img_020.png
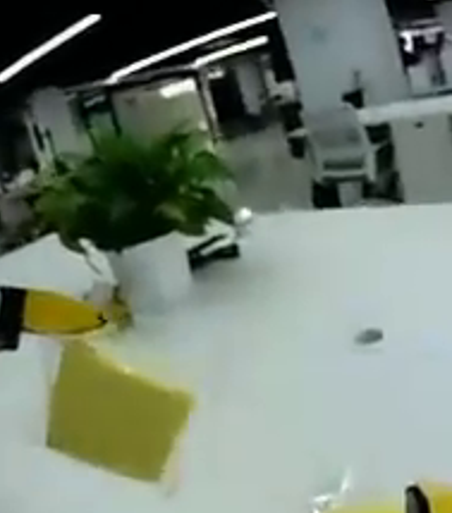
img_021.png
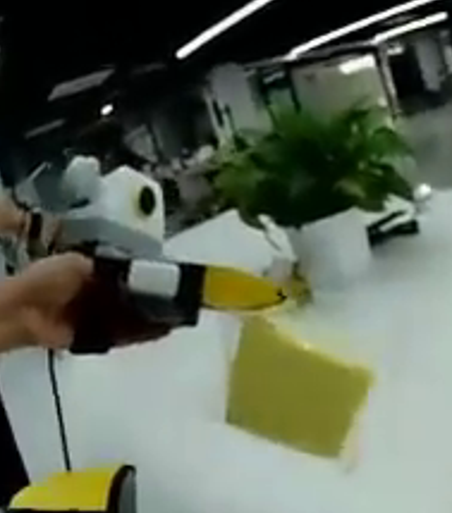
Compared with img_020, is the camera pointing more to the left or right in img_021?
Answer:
left
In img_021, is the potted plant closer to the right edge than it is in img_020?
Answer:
yes
